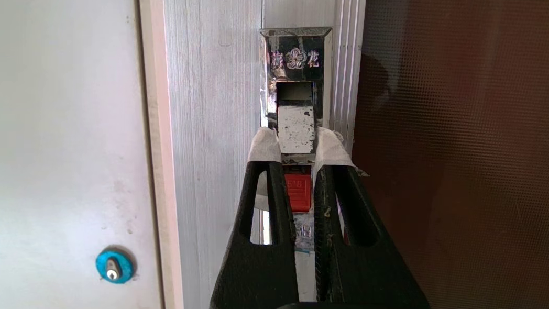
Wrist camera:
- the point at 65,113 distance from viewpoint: 36.1 cm.
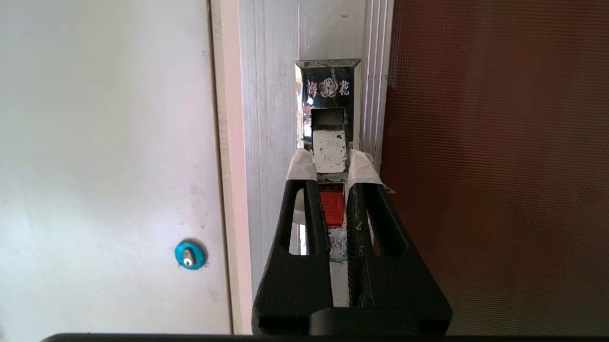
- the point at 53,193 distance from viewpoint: 44.5 cm.
